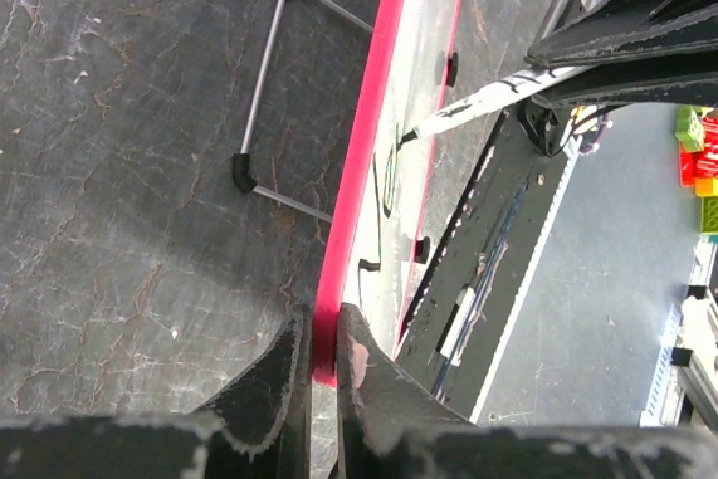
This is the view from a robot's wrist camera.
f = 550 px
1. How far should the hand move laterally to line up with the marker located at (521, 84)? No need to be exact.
74 mm to the right.
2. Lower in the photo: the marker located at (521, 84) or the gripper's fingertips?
The gripper's fingertips.
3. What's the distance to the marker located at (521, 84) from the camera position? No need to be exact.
202 mm.
